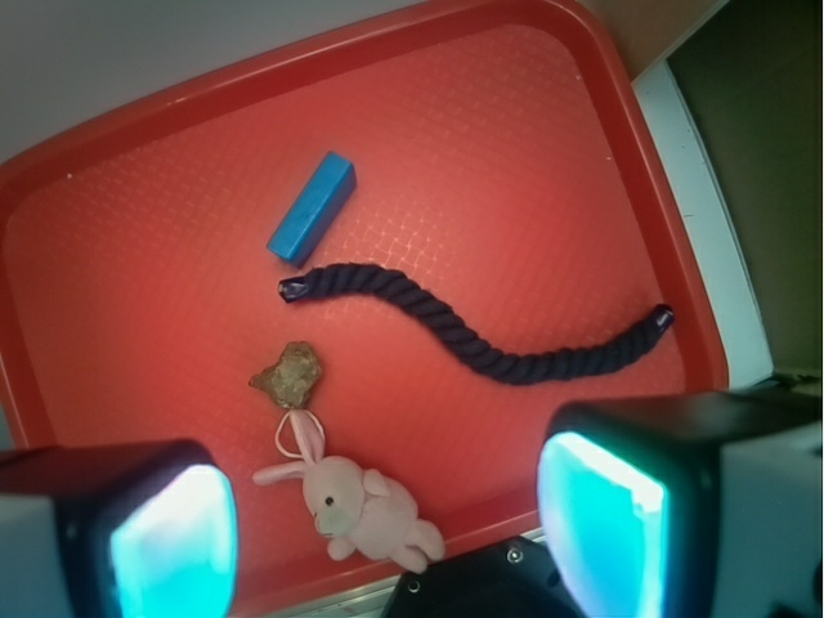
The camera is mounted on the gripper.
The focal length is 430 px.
<question>How wide is the small blue block from the gripper's point of view (inches)? Round it. Don't use digits.</question>
<answer>one inch</answer>
<question>What's the straight distance from the pink bunny near column 354, row 506 over to the tray near column 156, row 116 (inches)? Round it. Don't use digits.</question>
<answer>ten inches</answer>
